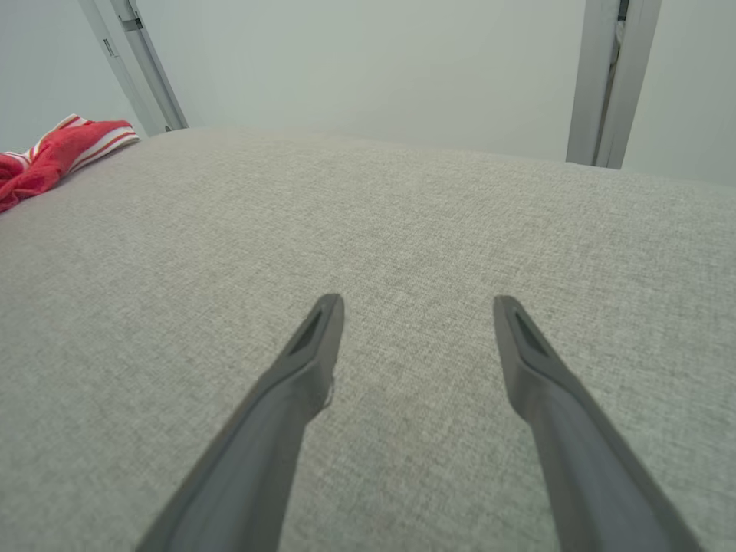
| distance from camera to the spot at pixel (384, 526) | 9 cm |
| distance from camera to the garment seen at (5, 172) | 37 cm |
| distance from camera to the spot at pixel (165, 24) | 85 cm |
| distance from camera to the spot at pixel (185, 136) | 45 cm |
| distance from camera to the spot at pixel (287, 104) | 78 cm |
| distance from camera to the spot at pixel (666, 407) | 10 cm |
